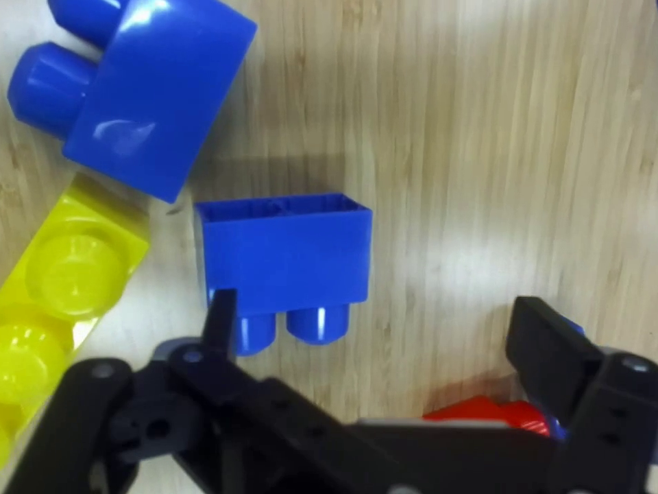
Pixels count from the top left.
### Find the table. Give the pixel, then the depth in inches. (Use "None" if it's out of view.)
[465, 171], 9.2 inches

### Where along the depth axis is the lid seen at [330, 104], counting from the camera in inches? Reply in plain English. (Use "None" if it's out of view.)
None

